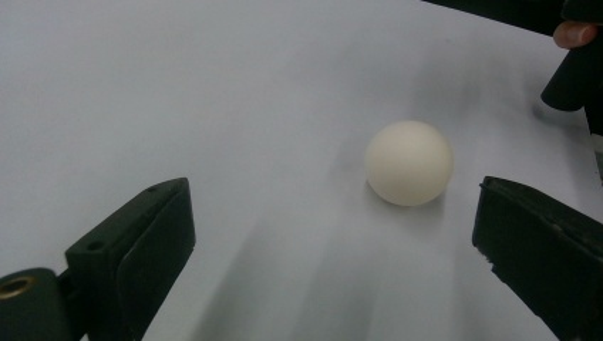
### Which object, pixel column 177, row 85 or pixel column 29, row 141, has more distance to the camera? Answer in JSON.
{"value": "pixel column 177, row 85"}

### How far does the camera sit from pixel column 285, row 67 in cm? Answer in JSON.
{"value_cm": 23.2}

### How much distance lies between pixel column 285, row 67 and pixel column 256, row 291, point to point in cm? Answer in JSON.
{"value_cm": 16.7}

